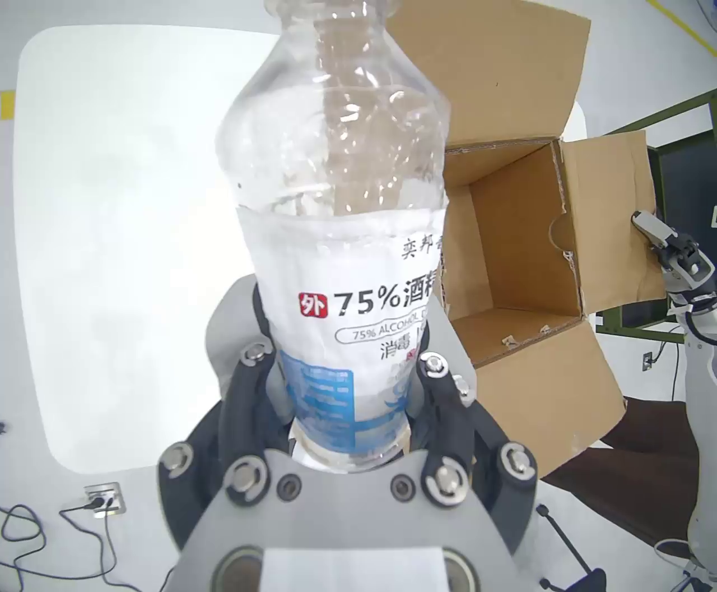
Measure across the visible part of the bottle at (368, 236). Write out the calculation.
Actual span ~ 5.6 cm
Edge pixels: (243, 235), (441, 237)
Span in pixels = sqrt((441 - 243)**2 + (237 - 235)**2) = 198 px
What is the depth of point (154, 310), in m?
0.337
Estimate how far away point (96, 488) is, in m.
0.815
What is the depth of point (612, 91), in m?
1.552
